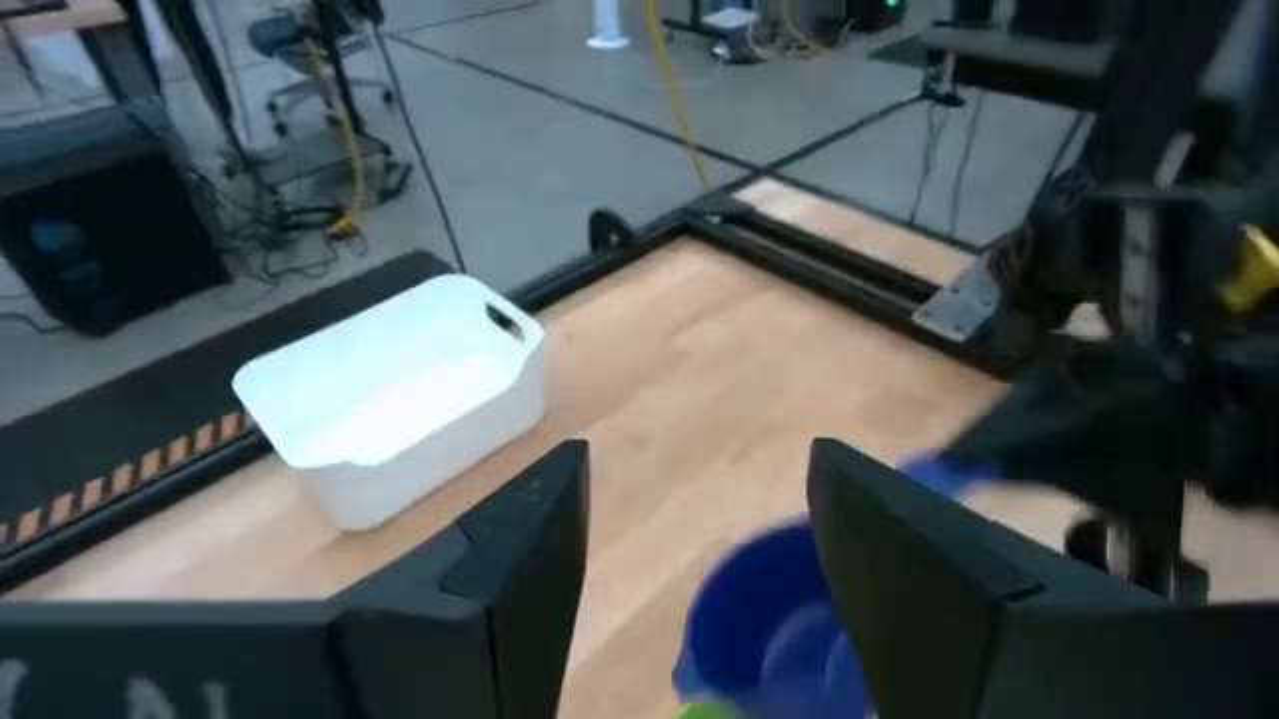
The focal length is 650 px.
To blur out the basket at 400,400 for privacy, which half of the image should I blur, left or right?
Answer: left
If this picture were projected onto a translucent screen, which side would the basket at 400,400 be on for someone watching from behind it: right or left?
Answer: right
